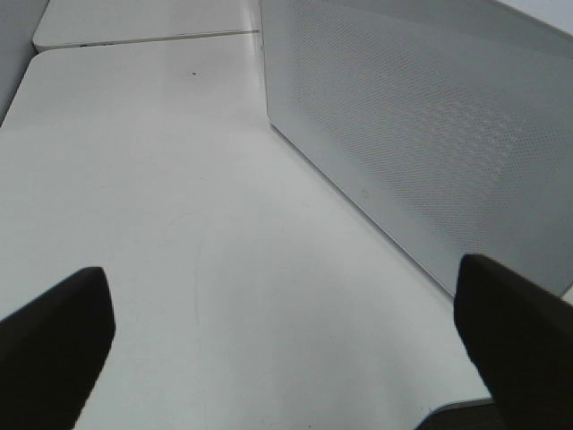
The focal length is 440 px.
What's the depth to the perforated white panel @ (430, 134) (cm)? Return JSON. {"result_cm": 31.6}
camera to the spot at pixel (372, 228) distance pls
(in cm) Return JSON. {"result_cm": 44.9}
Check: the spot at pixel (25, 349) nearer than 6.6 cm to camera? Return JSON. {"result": false}
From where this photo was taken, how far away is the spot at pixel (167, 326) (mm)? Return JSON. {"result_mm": 385}
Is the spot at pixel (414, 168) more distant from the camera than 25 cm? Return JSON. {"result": true}
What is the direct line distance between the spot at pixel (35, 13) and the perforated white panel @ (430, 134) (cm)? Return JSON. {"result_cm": 69.2}
